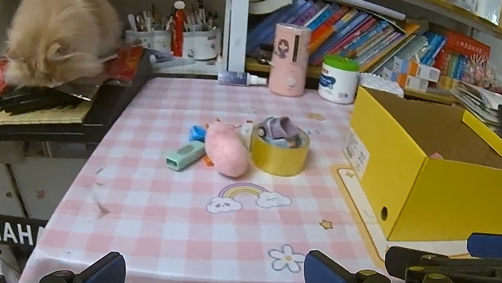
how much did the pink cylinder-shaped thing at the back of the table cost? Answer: Can't tell its price from a photo.
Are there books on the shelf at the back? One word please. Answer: Yes
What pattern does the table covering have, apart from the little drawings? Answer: pink and white checks
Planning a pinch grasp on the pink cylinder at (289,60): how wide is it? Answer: 8.4 cm
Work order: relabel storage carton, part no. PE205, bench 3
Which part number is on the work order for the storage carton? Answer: The part number is PE205.
